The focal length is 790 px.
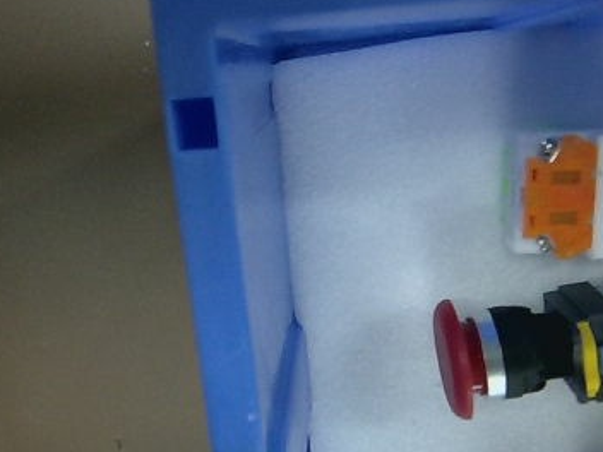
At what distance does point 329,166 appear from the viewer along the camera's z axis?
0.867ft

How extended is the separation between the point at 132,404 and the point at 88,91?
0.413 feet

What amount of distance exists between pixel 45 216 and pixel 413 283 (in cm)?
14.5

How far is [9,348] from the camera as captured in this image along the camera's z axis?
31.8 cm

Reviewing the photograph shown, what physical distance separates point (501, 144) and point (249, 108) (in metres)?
0.102

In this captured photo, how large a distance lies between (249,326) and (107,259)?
15.8 centimetres

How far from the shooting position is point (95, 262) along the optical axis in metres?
0.309

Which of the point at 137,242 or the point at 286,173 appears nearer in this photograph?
the point at 286,173

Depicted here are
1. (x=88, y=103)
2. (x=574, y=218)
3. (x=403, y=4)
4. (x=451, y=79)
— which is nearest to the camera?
(x=403, y=4)

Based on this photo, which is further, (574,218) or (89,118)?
(89,118)

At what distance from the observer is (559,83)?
0.255 m

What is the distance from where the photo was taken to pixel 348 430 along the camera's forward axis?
0.282 metres

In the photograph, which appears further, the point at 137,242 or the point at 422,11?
the point at 137,242

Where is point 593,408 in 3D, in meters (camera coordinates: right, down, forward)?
(0.100, 0.063, 0.274)

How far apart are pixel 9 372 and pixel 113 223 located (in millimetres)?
79

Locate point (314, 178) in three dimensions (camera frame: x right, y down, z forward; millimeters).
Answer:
(4, -16, 265)

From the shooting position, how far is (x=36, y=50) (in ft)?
0.970

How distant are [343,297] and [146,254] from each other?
84mm

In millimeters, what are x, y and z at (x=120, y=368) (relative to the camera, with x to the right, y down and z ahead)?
(-73, 58, 316)

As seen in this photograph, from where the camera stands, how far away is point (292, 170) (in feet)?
0.871

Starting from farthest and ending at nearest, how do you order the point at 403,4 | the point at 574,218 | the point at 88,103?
the point at 88,103 > the point at 574,218 > the point at 403,4

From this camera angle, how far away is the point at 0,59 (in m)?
0.297

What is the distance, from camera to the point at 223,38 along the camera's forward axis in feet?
0.516
